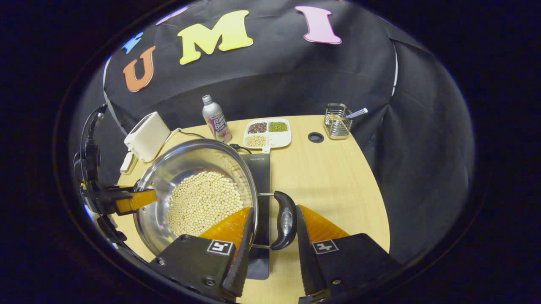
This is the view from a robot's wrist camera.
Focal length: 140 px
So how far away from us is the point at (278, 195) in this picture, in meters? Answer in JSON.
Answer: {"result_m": 0.145}
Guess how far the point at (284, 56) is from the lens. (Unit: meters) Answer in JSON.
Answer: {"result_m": 0.403}
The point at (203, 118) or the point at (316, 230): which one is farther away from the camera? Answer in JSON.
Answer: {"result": "point at (203, 118)"}
